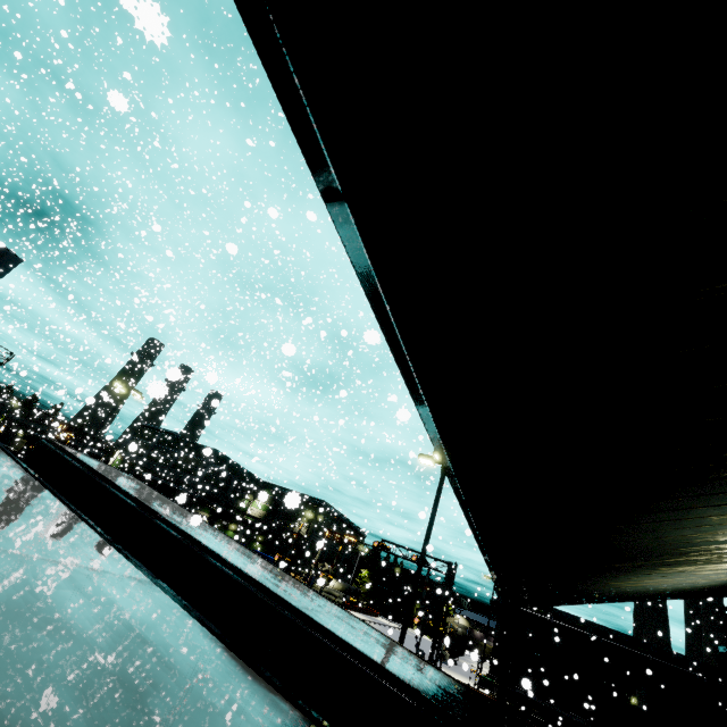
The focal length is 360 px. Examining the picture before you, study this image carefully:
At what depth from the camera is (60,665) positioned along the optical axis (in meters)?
1.28

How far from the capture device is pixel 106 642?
5.13ft

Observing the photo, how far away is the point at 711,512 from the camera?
4.37 m

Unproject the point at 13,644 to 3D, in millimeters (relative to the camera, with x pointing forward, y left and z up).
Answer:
(1253, 1208, -969)

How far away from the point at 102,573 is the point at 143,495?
19.6 feet

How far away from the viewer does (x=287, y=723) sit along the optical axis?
1711 mm

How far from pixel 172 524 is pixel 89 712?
5321mm

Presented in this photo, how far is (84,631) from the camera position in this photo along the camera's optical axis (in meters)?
1.56

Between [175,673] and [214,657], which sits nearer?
[175,673]

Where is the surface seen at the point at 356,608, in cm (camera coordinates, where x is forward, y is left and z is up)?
(6612, 134, -4453)

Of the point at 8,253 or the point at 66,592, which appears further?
the point at 8,253

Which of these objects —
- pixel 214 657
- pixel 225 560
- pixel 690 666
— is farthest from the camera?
pixel 690 666

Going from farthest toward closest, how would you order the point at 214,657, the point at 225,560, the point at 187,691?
1. the point at 225,560
2. the point at 214,657
3. the point at 187,691

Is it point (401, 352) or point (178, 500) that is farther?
point (178, 500)

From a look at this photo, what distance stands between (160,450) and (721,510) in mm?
81768

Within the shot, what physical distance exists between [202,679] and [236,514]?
78419mm

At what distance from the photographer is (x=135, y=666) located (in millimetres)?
1510

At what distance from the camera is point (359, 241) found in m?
1.53

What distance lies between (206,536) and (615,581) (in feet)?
28.8

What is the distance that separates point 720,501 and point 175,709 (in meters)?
5.41

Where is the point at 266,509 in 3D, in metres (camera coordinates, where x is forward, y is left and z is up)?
(73.81, 19.72, -29.64)

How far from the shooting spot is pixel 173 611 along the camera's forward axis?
2.29 metres

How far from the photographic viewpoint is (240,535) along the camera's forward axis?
63.2m
